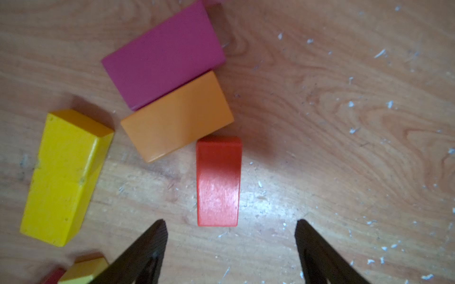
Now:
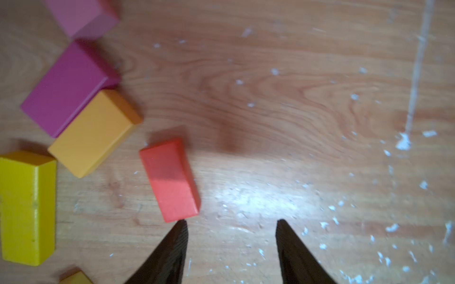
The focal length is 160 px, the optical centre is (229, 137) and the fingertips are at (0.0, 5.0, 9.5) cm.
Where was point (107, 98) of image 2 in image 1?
[217, 82]
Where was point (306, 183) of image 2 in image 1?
[371, 220]
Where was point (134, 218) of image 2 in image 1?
[184, 215]
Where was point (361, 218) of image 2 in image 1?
[405, 263]
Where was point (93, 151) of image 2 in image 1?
[174, 138]
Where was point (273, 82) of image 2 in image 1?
[383, 115]
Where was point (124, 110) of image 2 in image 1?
[226, 101]
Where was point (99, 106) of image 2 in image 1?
[203, 89]
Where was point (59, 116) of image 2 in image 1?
[150, 87]
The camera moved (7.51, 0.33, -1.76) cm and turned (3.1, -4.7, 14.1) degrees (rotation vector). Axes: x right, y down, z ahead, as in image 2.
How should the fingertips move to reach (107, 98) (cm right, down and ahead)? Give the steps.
Same point in image 1: (217, 82)
Lens distortion: small
Corrected for the turn = (217, 82) rotated by (-3.1, 4.7, -14.1) degrees = (218, 95)
Disparity in x = 218 - 107 = 111 px
Pixels from centre = 218 - 229 = -11 px
Depth = (focal length * move right - pixels from centre * move ahead) / disparity = (160 * 7.51 - (-11) * (-1.76)) / 111 = (1201.6 - 19.36) / 111 = 1182.24 / 111 = 10.7 cm
Right of the camera = (x - centre x) * depth / focal length = (107 - 229) * 10.7 / 160 = -8.2 cm
Down from the camera = (y - centre y) * depth / focal length = (98 - 137) * 10.7 / 160 = -2.6 cm
Offset = (right, down, depth) - fingertips = (-8.2, -2.6, 10.7) - (0.0, 5.0, 9.5) = (-8.2, -7.6, 1.2) cm
Would closing now pinch that exact spot? no
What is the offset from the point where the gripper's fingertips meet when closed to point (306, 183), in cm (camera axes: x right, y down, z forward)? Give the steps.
Same point in image 1: (371, 220)
Lens distortion: small
Corrected for the turn = (371, 220) rotated by (-3.1, 4.7, -14.1) degrees = (420, 196)
Disparity in x = 420 - 306 = 114 px
Pixels from centre = 420 - 229 = 191 px
Depth = (focal length * move right - pixels from centre * move ahead) / disparity = (160 * 7.51 - 191 * (-1.76)) / 114 = (1201.6 - (-336.16)) / 114 = 1537.76 / 114 = 13.5 cm
Right of the camera: about 6.5 cm
Down from the camera: about 3.6 cm
Offset = (right, down, depth) - fingertips = (6.5, 3.6, 13.5) - (0.0, 5.0, 9.5) = (6.5, -1.4, 4.0) cm
Would closing now pinch that exact spot? no
